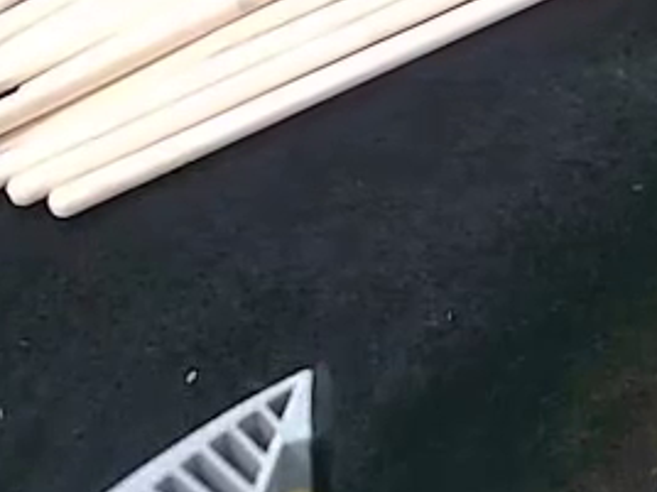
Input: Work out how far pixel (459, 446) is from the camera's viewpoint.
(A) 662 millimeters
(B) 1240 millimeters
(C) 189 millimeters
(D) 354 millimeters
Output: (C)
Input: How far apart are pixel (459, 446) and pixel (280, 86) in real space, point to point?
(A) 75 millimeters
(B) 132 millimeters
Output: (A)
Input: What's the range from the camera to pixel (280, 86)?
(A) 212 millimeters
(B) 66 millimeters
(C) 97 millimeters
(D) 144 millimeters
Output: (A)
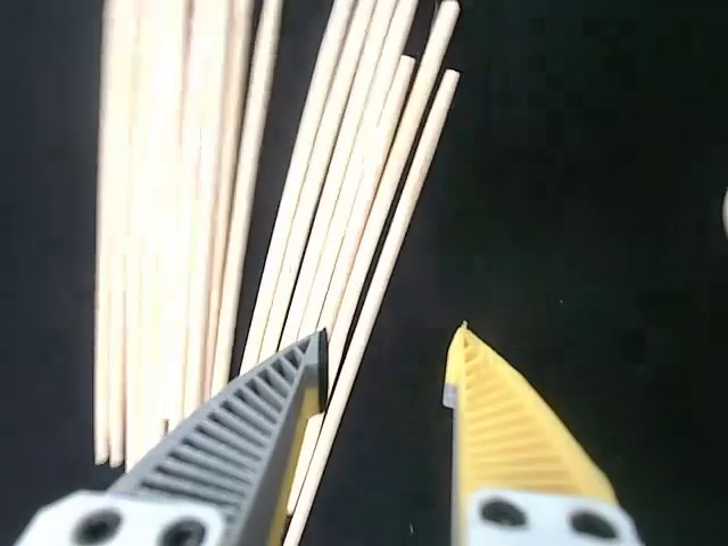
Input: Work out how far pixel (362, 266) is from the camera's viewpoint.
(A) 171 millimeters
(B) 311 millimeters
Output: (A)
Input: How far apart are pixel (679, 22) and pixel (621, 154) in real space, point to point?
(A) 19 millimeters
(B) 39 millimeters
(C) 9 millimeters
Output: (B)
Input: What's the range from the camera to pixel (537, 218)?
(A) 696 millimeters
(B) 338 millimeters
(C) 164 millimeters
(D) 80 millimeters
Output: (C)
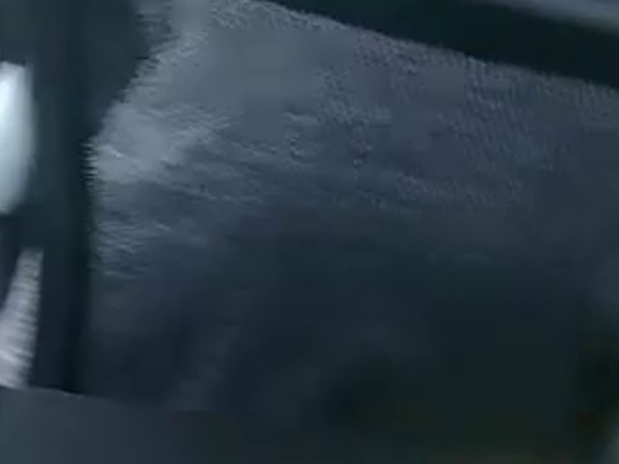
Input: Work out how far pixel (288, 136) is from the camera's viewpoint.
(A) 331 millimeters
(B) 1385 millimeters
(C) 859 millimeters
(D) 533 millimeters
Output: (D)
Input: How far apart are pixel (352, 99) and pixel (55, 398) in real space, point to point?
(A) 79 millimeters
(B) 126 millimeters
(C) 50 millimeters
(D) 201 millimeters
Output: (D)
Input: What's the range from the camera to pixel (55, 398)?
(A) 485 millimeters
(B) 912 millimeters
Output: (A)
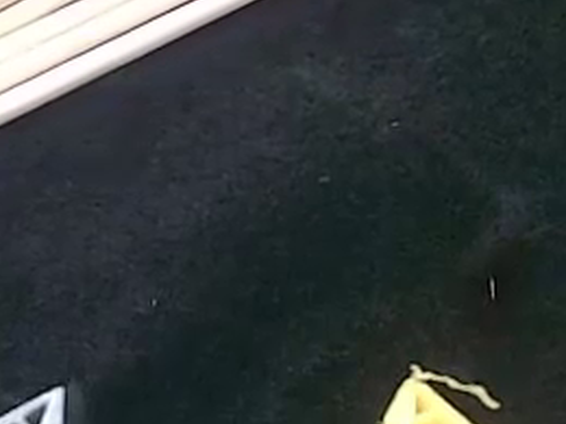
Input: Work out how far pixel (436, 242) is from the camera's viewpoint.
(A) 97 millimeters
(B) 935 millimeters
(C) 439 millimeters
(D) 206 millimeters
Output: (D)
Input: How far apart are pixel (323, 294) and pixel (436, 242) in real space, point to point?
(A) 6 millimeters
(B) 16 millimeters
(C) 26 millimeters
(D) 10 millimeters
Output: (C)
Input: What's the range from the camera to pixel (55, 292)?
(A) 187 millimeters
(B) 98 millimeters
(C) 52 millimeters
Output: (A)
